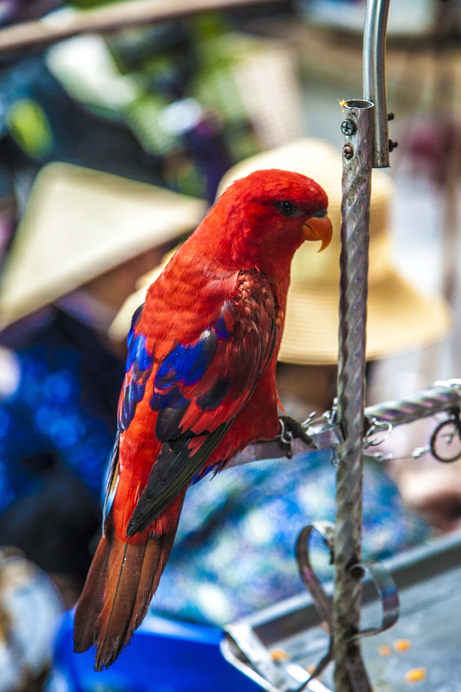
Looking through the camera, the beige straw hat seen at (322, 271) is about one hundred sixteen centimetres away.
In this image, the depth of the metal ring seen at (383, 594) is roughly sixty-seven centimetres.
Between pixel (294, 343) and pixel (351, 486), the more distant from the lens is pixel (294, 343).
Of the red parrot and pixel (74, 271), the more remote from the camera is pixel (74, 271).
